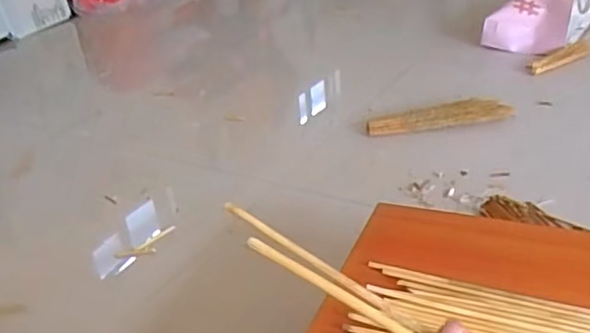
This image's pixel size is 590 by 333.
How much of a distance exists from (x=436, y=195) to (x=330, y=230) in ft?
0.848

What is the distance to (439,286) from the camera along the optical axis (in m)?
0.777

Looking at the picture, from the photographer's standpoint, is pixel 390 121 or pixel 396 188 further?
pixel 390 121

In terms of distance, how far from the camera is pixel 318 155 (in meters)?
1.826

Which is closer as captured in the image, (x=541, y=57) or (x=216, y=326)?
(x=216, y=326)

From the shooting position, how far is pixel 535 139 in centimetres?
148.8

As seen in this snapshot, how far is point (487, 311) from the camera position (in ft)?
2.388

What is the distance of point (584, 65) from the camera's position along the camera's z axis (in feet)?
5.953

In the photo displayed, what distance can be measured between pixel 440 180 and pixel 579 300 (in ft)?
2.163

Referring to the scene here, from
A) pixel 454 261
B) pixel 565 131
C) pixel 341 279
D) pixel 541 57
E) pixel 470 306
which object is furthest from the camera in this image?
pixel 541 57

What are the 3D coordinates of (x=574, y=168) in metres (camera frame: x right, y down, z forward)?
(0.655, 0.005, 1.373)

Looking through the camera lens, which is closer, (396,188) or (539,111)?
(396,188)

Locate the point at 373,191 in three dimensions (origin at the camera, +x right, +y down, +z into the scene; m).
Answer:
(0.188, 0.060, 1.393)

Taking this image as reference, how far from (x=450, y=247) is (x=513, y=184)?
55.2 centimetres

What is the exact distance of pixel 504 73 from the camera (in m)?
1.911

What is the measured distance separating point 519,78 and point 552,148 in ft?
1.559

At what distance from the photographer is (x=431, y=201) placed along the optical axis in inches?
52.55

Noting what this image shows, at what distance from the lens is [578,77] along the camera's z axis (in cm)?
176.2

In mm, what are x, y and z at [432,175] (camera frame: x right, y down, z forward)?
(332, 22, 1412)

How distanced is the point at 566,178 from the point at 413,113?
0.424m

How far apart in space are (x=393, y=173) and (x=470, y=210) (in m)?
0.224

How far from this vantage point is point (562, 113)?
159.5 cm

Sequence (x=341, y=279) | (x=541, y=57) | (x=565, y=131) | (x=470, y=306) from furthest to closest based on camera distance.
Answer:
(x=541, y=57), (x=565, y=131), (x=470, y=306), (x=341, y=279)
